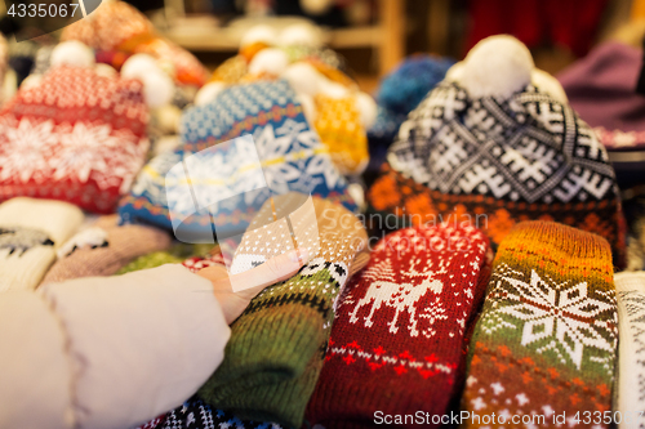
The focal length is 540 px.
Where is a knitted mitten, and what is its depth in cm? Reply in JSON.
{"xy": [287, 327], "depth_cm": 38.2}
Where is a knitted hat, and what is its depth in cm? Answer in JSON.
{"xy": [499, 155], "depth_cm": 56.9}
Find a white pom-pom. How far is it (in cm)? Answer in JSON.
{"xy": [497, 67], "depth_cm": 55.9}
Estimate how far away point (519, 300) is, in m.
0.420
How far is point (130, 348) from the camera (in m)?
0.353
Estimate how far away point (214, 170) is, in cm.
55.8
